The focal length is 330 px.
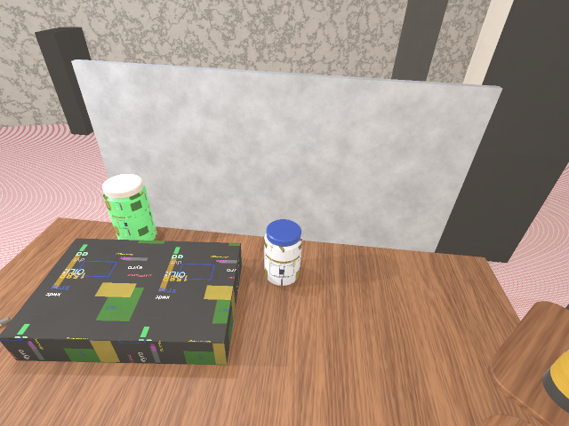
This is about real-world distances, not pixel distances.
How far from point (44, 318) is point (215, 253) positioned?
0.270 meters

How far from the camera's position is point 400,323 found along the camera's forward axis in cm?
57.1

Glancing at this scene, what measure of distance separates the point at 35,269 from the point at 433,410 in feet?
2.418

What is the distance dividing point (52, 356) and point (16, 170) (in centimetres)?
231.8

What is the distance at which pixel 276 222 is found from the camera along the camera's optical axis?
1.972ft

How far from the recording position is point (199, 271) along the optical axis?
57.2cm

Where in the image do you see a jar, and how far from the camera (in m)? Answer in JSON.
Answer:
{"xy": [129, 208], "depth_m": 0.636}

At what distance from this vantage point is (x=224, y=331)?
478 mm

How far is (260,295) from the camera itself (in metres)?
0.609

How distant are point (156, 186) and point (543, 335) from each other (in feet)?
3.067

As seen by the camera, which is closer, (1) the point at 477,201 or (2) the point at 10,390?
(2) the point at 10,390

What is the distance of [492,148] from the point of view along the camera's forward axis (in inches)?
51.89

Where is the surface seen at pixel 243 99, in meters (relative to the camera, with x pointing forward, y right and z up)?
(0.800, -0.101, 0.276)

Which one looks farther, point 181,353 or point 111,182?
point 111,182

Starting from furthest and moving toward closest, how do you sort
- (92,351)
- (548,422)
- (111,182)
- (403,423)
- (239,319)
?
1. (111,182)
2. (239,319)
3. (92,351)
4. (403,423)
5. (548,422)

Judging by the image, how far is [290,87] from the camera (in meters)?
0.771

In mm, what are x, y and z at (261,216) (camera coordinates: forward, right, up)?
(1004, -69, -9)

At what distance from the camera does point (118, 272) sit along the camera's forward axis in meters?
0.564

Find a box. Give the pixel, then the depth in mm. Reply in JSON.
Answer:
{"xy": [132, 304], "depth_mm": 510}
